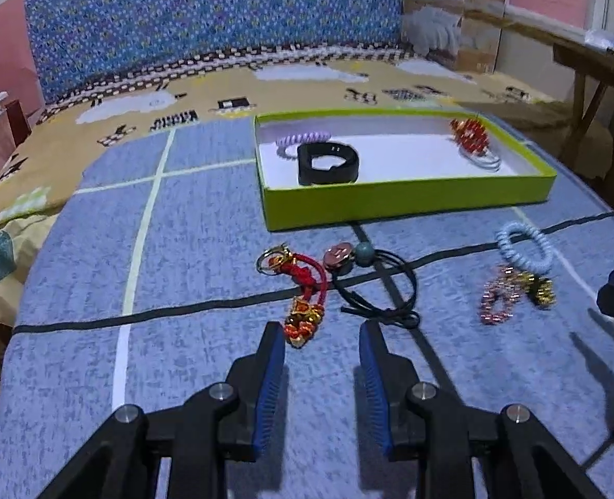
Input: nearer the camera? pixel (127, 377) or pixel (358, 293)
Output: Pixel (127, 377).
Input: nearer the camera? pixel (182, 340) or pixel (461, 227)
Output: Pixel (182, 340).
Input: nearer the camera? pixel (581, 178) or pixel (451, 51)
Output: Pixel (581, 178).
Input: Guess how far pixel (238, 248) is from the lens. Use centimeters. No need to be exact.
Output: 21 cm.
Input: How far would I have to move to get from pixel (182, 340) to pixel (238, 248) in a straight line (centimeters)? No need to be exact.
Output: 7 cm.
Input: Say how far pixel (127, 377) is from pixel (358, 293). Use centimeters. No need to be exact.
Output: 13 cm.
